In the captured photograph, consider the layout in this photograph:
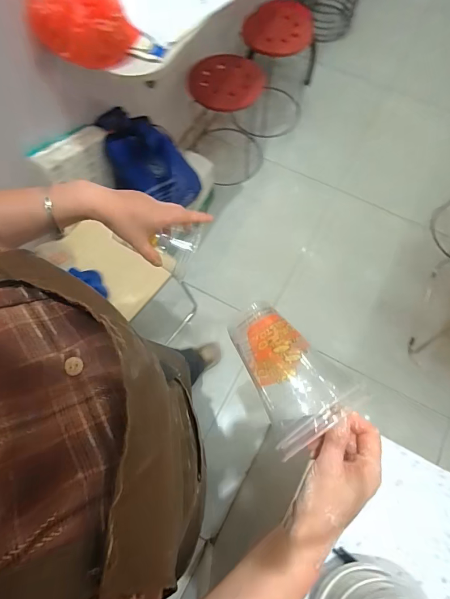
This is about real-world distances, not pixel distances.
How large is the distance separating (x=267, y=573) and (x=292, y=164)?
1962 millimetres

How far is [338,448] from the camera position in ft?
0.98

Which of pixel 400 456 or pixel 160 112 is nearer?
pixel 400 456

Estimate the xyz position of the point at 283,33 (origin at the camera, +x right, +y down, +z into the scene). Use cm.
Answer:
(26.5, -121.8, 156.5)

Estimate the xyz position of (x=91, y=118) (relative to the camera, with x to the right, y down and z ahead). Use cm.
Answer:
(-45.0, -61.0, 115.4)

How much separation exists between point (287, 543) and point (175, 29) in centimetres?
127.9

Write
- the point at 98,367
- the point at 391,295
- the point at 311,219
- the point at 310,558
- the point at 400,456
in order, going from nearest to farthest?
the point at 98,367 < the point at 310,558 < the point at 400,456 < the point at 391,295 < the point at 311,219

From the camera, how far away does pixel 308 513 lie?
280 mm

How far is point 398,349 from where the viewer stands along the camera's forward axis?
4.647 ft

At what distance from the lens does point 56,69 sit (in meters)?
0.95

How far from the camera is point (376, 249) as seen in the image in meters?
1.63

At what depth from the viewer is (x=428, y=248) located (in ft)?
5.17

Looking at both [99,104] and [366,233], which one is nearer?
[99,104]

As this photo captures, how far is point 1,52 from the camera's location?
90.0 cm

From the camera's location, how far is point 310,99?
2036 millimetres

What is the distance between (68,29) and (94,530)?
103.4 centimetres

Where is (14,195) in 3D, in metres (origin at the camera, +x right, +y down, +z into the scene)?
(-0.234, -0.116, 0.381)

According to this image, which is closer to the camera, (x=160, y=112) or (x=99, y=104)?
(x=99, y=104)

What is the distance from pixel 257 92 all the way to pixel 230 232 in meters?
0.64

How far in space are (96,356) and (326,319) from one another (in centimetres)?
144.5

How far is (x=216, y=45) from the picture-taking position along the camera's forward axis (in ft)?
5.32

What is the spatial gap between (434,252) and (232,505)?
1.37m

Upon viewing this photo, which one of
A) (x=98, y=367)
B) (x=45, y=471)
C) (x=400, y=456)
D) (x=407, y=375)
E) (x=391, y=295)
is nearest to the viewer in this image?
(x=45, y=471)
